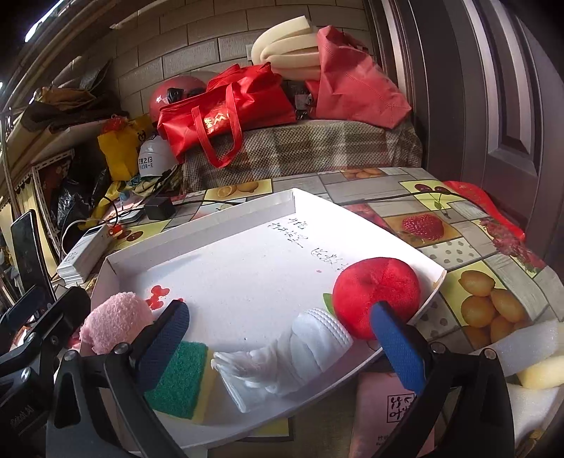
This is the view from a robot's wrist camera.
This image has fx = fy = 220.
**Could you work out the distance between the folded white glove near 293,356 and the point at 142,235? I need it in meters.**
0.380

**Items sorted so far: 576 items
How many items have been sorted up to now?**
576 items

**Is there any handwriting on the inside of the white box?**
Yes, there is.

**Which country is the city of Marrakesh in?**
Morocco

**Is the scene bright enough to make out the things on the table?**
Yes, the table is well lit and its contents are easy to make out.

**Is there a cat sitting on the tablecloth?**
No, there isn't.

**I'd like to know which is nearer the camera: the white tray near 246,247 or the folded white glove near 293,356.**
folded white glove

